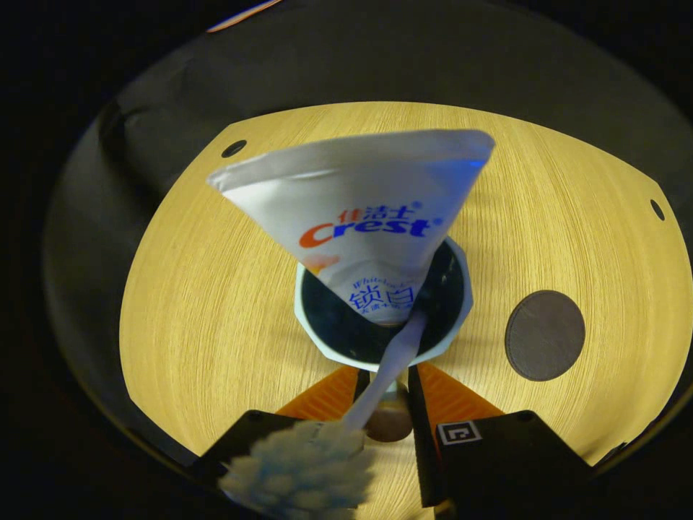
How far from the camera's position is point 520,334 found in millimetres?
168

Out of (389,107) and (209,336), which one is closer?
(209,336)

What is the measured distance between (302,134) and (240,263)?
1.023 ft

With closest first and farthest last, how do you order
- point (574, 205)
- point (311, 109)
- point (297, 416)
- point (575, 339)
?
point (297, 416) → point (575, 339) → point (574, 205) → point (311, 109)

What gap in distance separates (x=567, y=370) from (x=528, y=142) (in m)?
0.426

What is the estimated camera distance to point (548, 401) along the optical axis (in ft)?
0.396

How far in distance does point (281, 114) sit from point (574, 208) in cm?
65.0

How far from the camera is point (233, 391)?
0.215 m

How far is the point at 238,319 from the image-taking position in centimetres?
25.2

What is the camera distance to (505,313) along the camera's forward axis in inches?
7.15

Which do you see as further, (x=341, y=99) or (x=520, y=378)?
(x=341, y=99)

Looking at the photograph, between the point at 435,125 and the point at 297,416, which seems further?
the point at 435,125

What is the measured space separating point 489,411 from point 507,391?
0.137m

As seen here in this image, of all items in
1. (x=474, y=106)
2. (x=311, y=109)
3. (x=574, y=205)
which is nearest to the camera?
(x=574, y=205)

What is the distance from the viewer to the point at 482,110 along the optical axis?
32.4 centimetres

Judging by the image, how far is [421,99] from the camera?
0.347m

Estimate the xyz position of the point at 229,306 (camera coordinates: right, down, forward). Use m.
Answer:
(-0.152, 0.064, 0.263)

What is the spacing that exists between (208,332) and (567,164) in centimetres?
64.9

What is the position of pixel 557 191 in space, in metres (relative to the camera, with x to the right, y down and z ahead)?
(0.304, -0.122, 0.221)

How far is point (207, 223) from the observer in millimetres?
341

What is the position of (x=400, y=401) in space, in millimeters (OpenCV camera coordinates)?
(23, 80, 92)

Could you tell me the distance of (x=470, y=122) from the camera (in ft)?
1.058

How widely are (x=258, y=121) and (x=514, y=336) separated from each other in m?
0.708
